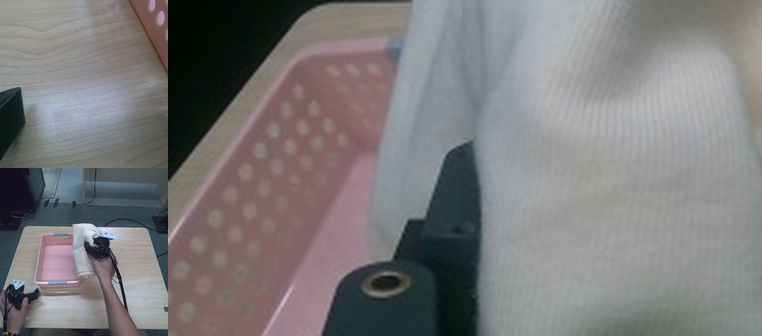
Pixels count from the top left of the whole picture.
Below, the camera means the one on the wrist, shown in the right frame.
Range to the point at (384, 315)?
~3 in.
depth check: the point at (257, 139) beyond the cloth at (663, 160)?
Yes.
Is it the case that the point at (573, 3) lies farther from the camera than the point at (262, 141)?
No.
